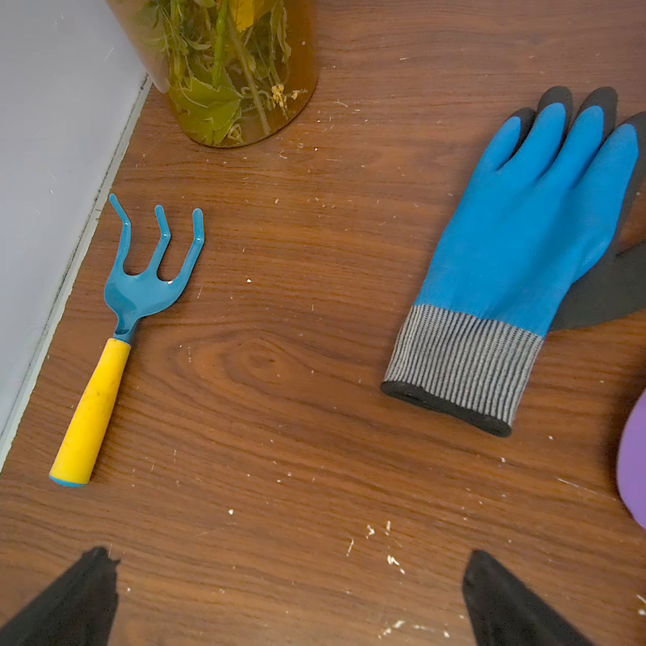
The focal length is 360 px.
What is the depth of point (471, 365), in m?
0.22
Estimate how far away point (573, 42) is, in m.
0.30
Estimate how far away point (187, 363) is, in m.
0.28
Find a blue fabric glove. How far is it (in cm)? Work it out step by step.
Pixel: (520, 240)
Opposite edges: (480, 429), (639, 113)
Size in pixels = √((639 - 480)² + (429 - 113)²) = 354 px
True size ≈ 22.9 cm
Depth = focal length · true size / size in pixels = 360 · 22.9 / 354 = 23.3 cm
